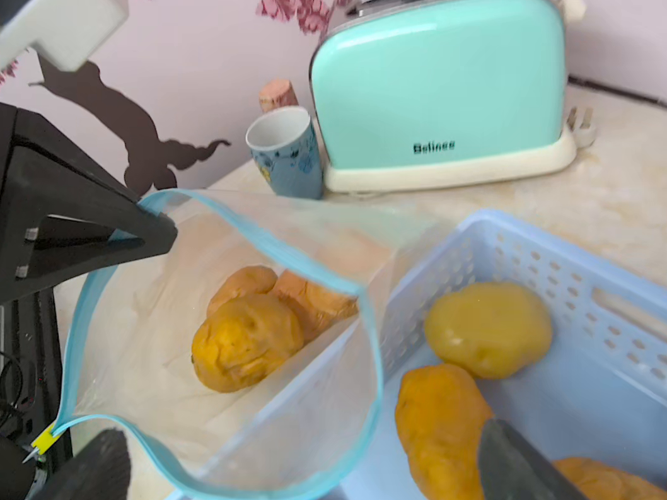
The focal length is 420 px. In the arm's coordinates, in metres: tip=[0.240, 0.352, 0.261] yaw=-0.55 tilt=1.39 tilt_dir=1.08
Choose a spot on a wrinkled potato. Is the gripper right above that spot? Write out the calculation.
Wrinkled potato: pixel (442, 413)
Spot straight below the gripper: below the picture
Error right in the picture ≈ 0.037 m
Error up in the picture ≈ 0.098 m
Picture right, in the arm's axes = (cos(yaw), sin(yaw)) = (cos(-0.55), sin(-0.55)) = (0.853, -0.523)
Picture up, in the arm's axes = (-sin(yaw), cos(yaw)) = (0.523, 0.853)
Move = error right × picture right + error up × picture up = 0.037 × (0.853, -0.523) + 0.098 × (0.523, 0.853) = (0.083, 0.064) m
Target = tip + move = (0.240, 0.352) + (0.083, 0.064) = (0.323, 0.416) m
Distance to move = √(0.083² + 0.064²) = 0.105 m
Lined up (within 0.02 m)? 0.105 ≥ 0.02, so no
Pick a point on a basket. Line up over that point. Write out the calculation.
Basket: pixel (653, 371)
Spot straight below the gripper: below the picture
Error right in the picture ≈ 0.178 m
Error up in the picture ≈ 0.120 m
Picture right, in the arm's axes = (cos(yaw), sin(yaw)) = (cos(-0.55), sin(-0.55)) = (0.853, -0.523)
Picture up, in the arm's axes = (-sin(yaw), cos(yaw)) = (0.523, 0.853)
Move = error right × picture right + error up × picture up = 0.178 × (0.853, -0.523) + 0.120 × (0.523, 0.853) = (0.215, 0.009) m
Target = tip + move = (0.240, 0.352) + (0.215, 0.009) = (0.455, 0.361) m
Distance to move = √(0.215² + 0.009²) = 0.215 m
Lined up to begin with (within 0.02 m)? 0.215 ≥ 0.02, so no
